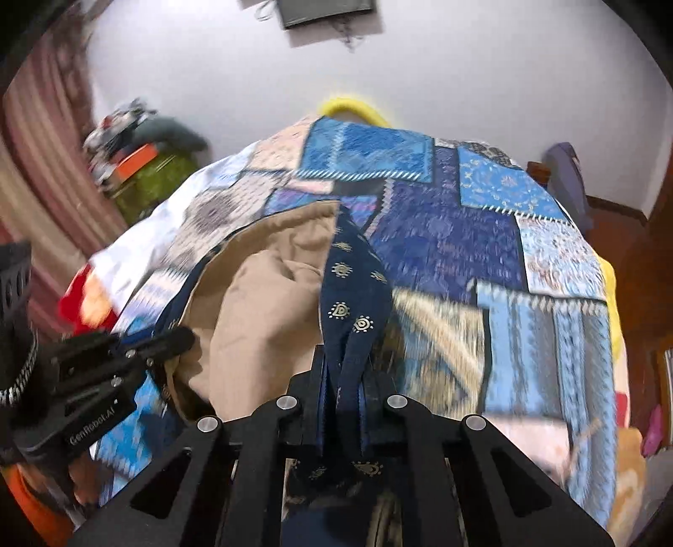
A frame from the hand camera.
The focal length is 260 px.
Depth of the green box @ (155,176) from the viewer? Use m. 1.079 m.
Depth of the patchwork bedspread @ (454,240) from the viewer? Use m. 0.287 m.
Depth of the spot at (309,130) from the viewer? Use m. 0.486 m.
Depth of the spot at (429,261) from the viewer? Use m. 0.266 m.
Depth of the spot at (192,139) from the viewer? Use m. 1.159 m.
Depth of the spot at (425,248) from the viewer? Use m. 0.280 m.
